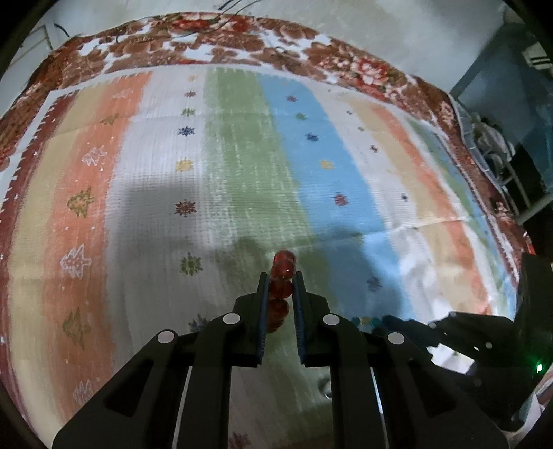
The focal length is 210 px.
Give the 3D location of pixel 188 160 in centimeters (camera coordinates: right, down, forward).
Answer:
(-10.8, -8.1, 22.7)

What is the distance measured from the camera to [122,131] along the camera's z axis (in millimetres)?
213

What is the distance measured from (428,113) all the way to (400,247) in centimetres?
88.9

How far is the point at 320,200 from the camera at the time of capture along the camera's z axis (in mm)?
261

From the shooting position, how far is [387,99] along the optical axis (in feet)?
1.945

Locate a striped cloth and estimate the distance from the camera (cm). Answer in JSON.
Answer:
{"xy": [241, 155], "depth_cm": 25.4}

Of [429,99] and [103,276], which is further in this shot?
[429,99]

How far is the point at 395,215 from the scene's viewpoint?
295 millimetres

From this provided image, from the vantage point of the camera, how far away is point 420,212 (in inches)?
12.82

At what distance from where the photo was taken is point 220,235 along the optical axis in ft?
0.657

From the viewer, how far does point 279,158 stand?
0.272m

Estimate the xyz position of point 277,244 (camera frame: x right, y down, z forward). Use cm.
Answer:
(-0.3, 1.6, 21.5)

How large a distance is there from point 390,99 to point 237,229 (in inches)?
30.31

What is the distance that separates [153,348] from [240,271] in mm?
134

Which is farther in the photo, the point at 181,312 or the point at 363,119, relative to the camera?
the point at 363,119

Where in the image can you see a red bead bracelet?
(281,288)

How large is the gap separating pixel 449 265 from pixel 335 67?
0.674 m

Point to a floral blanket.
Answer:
(241,31)

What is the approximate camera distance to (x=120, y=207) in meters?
0.175

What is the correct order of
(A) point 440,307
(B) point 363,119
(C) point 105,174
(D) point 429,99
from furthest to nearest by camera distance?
1. (D) point 429,99
2. (B) point 363,119
3. (A) point 440,307
4. (C) point 105,174
